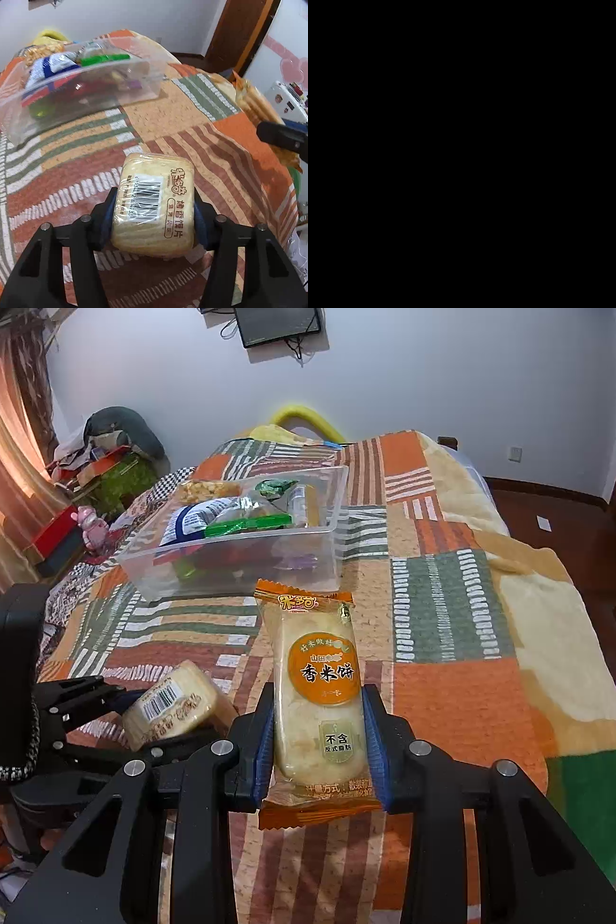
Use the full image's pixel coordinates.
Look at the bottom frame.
Q: What is the depth value of the orange rice cracker packet at pixel x=317, y=687? Reply in plain English.
A: Close to 10.4 cm.
Q: Based on this photo, what's the distance between the patchwork blanket at pixel x=458, y=611 and the orange rice cracker packet at pixel x=317, y=687? Reply in plain English.
A: Looks like 18.0 cm.
Q: What depth does the camera see the patchwork blanket at pixel x=458, y=611 at? Reply in plain English.
A: Depth: 22.9 cm.
Q: Let me know the depth of the spot at pixel x=317, y=753. Reply in plain English.
A: I'd say 9.0 cm.
Q: The spot at pixel x=155, y=415 — depth? Reply in plain English.
A: 131.1 cm from the camera.
Q: How distant is the spot at pixel x=415, y=418 from the spot at pixel x=349, y=575? Reply in plain English.
A: 148.2 cm or so.
Q: What is the distance between the camera and the spot at pixel x=379, y=377? Reply in plain English.
A: Close to 108.7 cm.
